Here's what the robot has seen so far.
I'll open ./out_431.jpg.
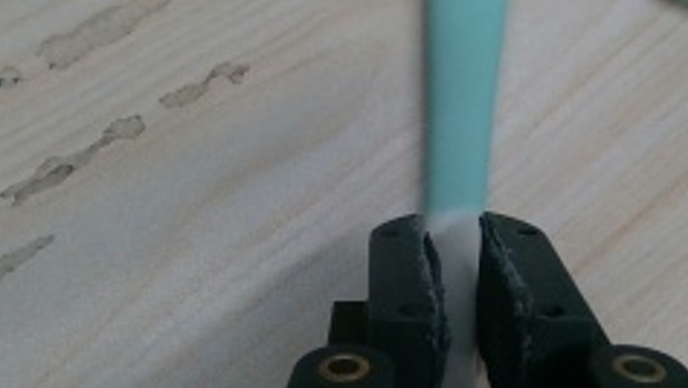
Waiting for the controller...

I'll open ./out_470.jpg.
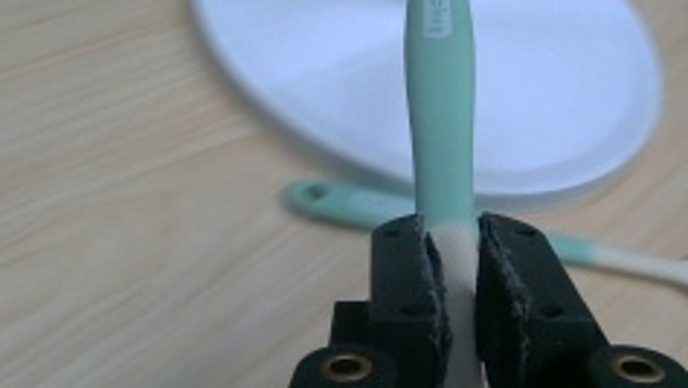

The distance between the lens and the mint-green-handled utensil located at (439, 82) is 4.5 inches.
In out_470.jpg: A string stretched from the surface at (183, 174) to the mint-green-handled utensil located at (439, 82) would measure 4.8 inches.
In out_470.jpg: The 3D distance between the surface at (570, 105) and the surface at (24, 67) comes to 8.1 inches.
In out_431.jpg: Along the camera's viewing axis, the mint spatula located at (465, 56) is 5.2 inches out.
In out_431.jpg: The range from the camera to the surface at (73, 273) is 4.7 inches.
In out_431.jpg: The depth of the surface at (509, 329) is 3.1 inches.
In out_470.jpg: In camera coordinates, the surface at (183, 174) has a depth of 8.4 inches.
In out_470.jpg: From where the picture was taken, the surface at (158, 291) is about 7.4 inches away.
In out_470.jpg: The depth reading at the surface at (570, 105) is 10.2 inches.
